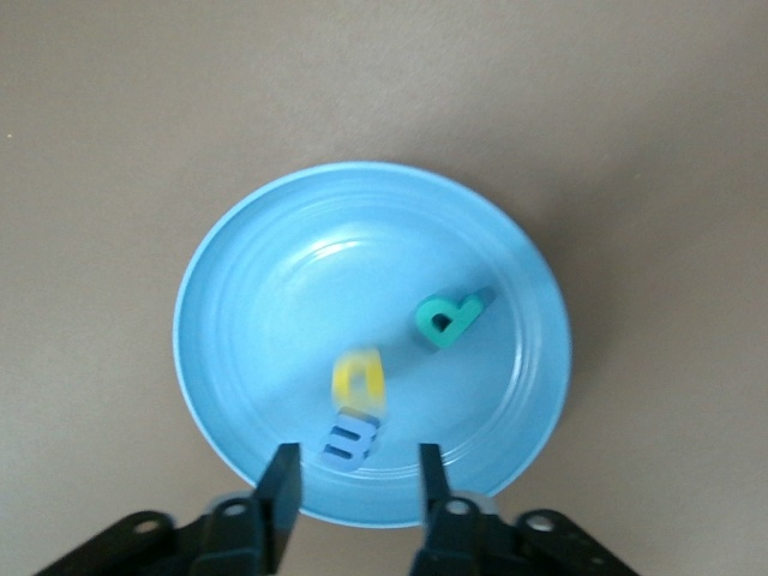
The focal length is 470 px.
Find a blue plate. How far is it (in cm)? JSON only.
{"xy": [318, 269], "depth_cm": 23.8}
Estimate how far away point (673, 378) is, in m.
0.246
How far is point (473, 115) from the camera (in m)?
0.217
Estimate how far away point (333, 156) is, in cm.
22.7
